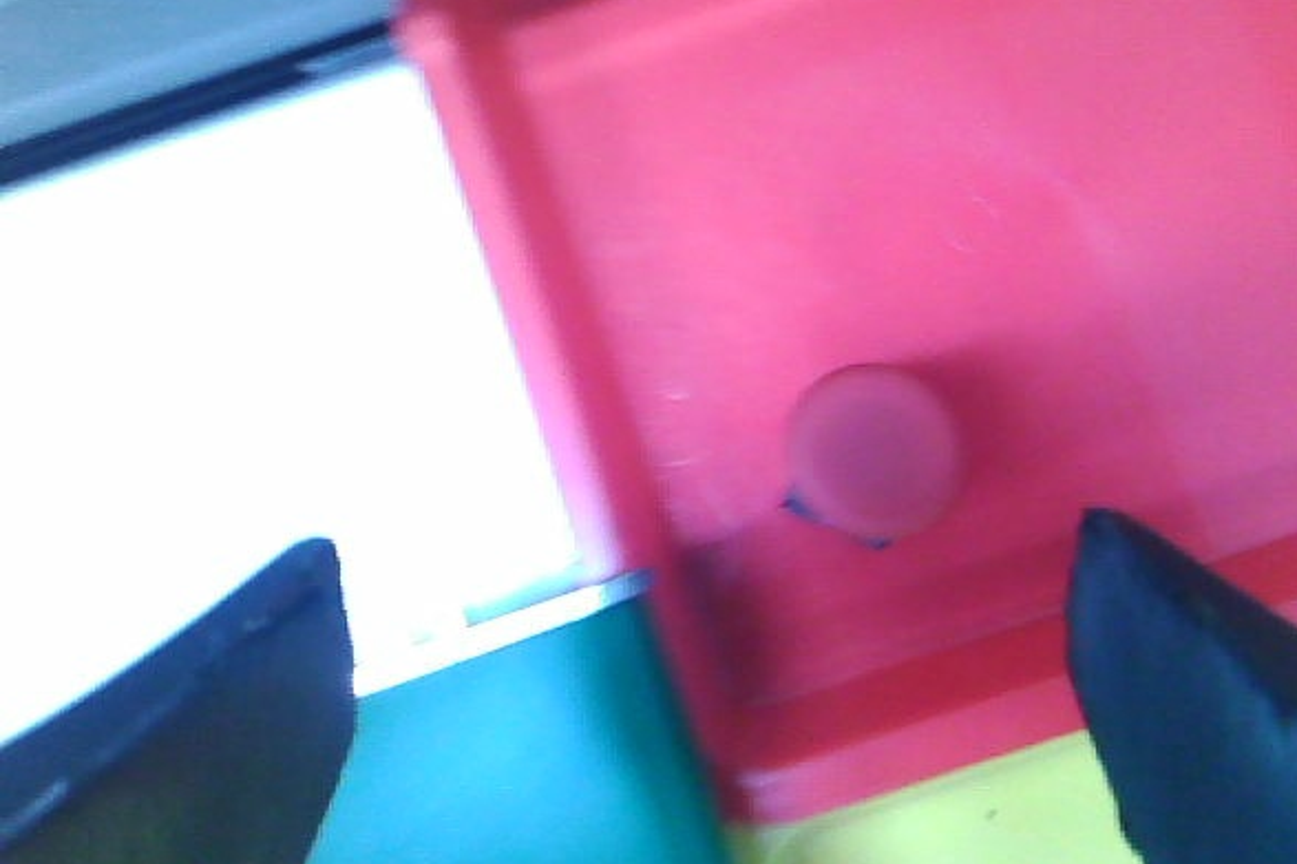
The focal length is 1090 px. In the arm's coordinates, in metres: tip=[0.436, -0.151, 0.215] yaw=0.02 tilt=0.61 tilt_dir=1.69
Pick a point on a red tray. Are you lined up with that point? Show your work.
Red tray: at (1032, 122)
Going straight down, the gripper lands at: (772, 599)
Gap right in the picture ≈ 0.081 m
Gap up in the picture ≈ 0.133 m
Picture right, in the arm's axes = (cos(yaw), sin(yaw)) = (cos(0.02), sin(0.02)) = (1.000, 0.020)
Picture up, in the arm's axes = (-sin(yaw), cos(yaw)) = (-0.020, 1.000)
Move = gap right × picture right + gap up × picture up = 0.081 × (1.000, 0.020) + 0.133 × (-0.020, 1.000) = (0.078, 0.135) m
Target = tip + move = (0.436, -0.151) + (0.078, 0.135) = (0.514, -0.016) m
Distance to move = √(0.078² + 0.135²) = 0.156 m
Lined up (within 0.02 m)? 0.156 ≥ 0.02, so no
